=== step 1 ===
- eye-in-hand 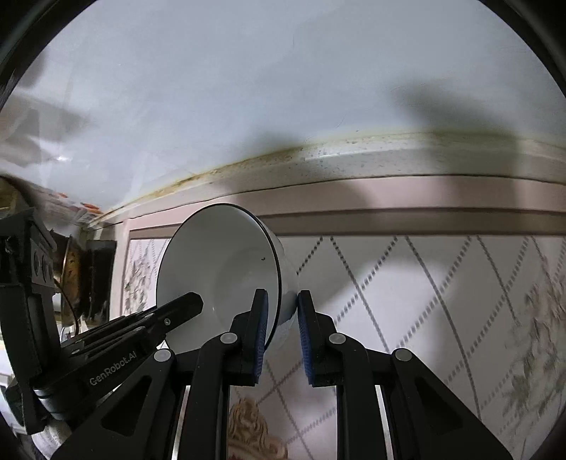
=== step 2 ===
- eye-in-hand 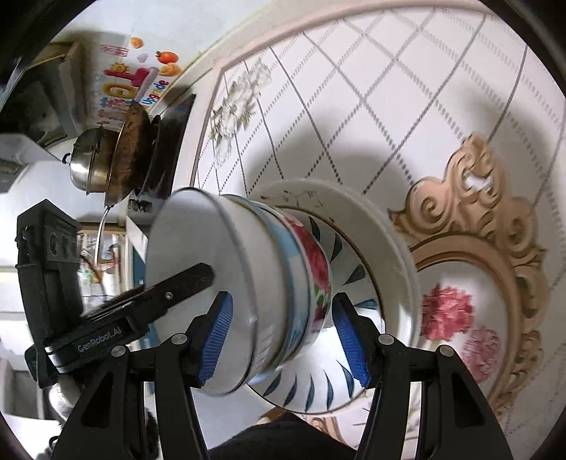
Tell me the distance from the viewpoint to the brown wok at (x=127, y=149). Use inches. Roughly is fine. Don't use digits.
fourteen inches

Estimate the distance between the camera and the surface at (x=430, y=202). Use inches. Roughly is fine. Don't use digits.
five inches

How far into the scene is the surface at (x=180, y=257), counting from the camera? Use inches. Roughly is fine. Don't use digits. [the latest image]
six inches

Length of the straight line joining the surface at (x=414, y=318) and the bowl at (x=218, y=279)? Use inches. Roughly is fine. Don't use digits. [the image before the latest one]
seven inches

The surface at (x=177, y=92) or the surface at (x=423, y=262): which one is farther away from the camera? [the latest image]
the surface at (x=177, y=92)

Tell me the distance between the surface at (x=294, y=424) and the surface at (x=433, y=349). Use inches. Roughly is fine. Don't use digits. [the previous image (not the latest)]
six inches

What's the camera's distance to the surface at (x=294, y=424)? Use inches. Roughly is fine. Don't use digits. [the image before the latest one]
six inches

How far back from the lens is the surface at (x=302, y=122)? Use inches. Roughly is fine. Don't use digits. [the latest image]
eight inches

